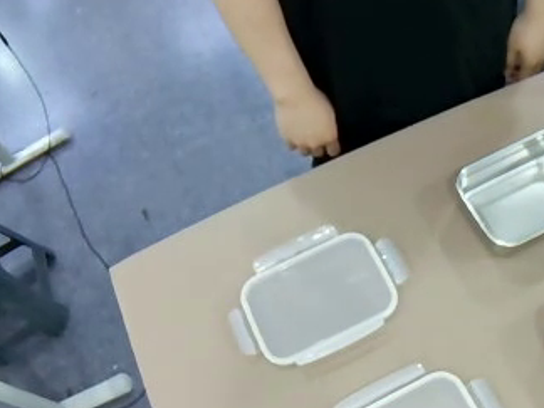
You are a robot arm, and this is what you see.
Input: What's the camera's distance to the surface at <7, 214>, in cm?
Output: 214.2 cm
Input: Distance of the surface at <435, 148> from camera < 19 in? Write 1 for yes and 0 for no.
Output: 0
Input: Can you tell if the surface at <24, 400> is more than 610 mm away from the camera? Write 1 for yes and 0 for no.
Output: 1
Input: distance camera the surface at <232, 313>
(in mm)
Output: 787 mm
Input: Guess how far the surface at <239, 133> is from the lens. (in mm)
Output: 2057 mm
